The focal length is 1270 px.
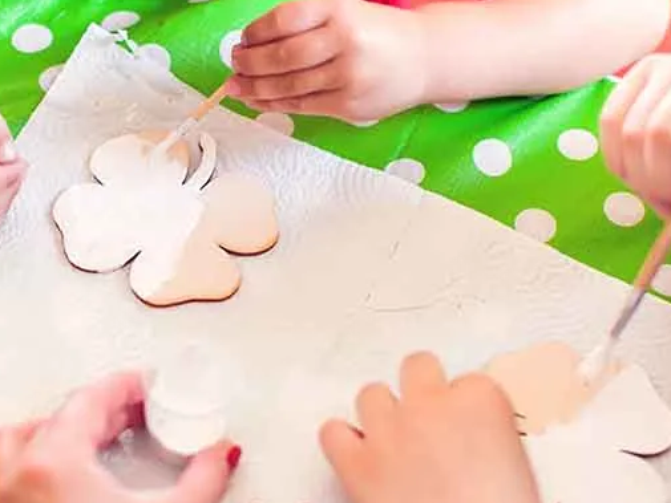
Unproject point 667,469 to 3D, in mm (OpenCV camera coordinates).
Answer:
(138, 91, 551)

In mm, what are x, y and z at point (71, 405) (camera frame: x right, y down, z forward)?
(-112, 66, 534)

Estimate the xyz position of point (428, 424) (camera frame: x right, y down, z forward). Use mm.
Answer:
(38, 72, 539)

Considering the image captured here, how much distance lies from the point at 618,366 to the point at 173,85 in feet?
0.83

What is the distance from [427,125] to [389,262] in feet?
0.28

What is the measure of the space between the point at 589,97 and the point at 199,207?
208 mm

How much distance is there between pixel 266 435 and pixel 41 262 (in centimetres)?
14

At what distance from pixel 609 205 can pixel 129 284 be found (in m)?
0.23

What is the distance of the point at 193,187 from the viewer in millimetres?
609

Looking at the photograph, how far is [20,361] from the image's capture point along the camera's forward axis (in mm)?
559

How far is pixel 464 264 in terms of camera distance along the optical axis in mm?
593

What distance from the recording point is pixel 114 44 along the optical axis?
64cm

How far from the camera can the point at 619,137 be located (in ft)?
1.96

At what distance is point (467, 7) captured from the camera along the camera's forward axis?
0.67m

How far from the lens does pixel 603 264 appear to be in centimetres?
60

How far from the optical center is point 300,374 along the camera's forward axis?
565 millimetres

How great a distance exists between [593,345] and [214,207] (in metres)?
0.18

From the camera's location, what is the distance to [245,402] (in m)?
0.55

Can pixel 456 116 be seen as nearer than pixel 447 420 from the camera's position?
No
